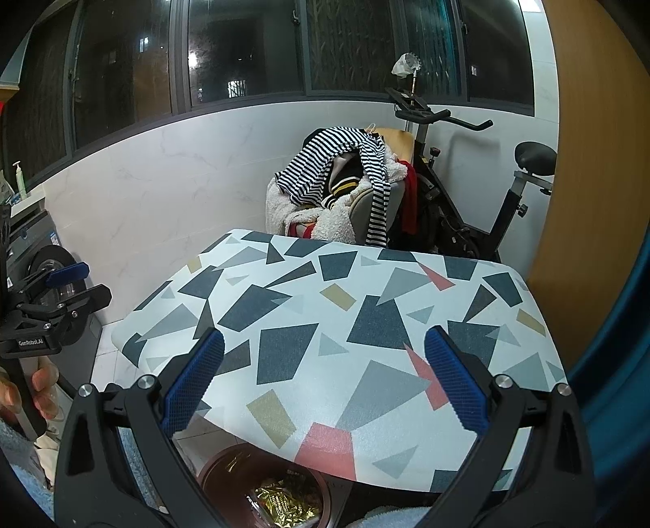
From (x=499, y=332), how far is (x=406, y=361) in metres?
0.212

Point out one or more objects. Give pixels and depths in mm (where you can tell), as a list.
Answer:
- round brown bin (219,467)
- table (366,309): 504 mm

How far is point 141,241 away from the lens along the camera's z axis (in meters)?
1.081

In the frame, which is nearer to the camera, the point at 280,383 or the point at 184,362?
the point at 184,362

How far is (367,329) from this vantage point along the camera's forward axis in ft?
1.486

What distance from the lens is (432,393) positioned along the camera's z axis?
0.317m

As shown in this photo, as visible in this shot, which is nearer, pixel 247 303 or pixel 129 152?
pixel 247 303

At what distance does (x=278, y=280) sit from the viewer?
614mm

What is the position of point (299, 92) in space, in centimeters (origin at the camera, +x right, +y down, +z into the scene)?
(-15.6, -101.4, 126.2)

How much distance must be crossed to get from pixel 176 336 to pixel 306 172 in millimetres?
851

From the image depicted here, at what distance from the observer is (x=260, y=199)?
130.4 centimetres

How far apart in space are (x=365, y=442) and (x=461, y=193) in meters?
1.399

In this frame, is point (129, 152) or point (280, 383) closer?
point (280, 383)

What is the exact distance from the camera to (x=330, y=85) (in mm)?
1375

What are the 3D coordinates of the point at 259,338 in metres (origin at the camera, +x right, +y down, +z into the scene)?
(-0.125, 0.148, 0.448)

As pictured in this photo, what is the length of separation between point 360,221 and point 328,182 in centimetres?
24.3

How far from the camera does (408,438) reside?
263 mm

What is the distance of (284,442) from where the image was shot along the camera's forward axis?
275 millimetres
